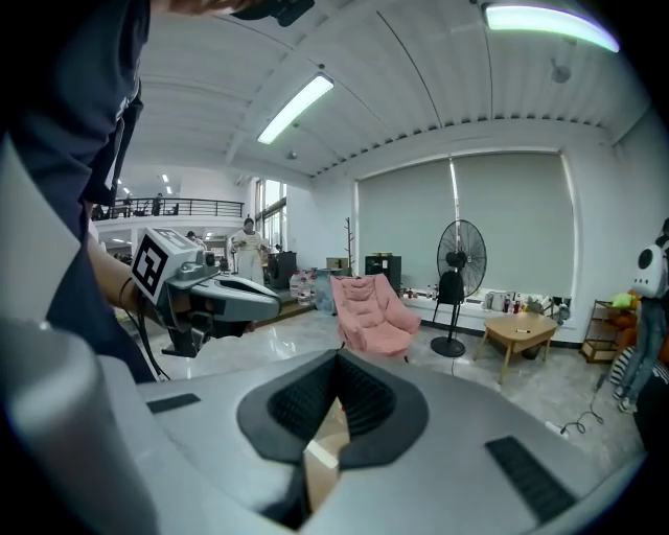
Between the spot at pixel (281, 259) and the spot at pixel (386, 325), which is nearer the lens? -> the spot at pixel (386, 325)
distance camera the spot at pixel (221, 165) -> ~7.0 feet
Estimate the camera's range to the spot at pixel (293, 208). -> ~14.2 feet
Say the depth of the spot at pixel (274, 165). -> ~9.3 feet
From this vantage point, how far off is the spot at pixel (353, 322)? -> ~3.8 feet
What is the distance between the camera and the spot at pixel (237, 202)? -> ~23.5 feet
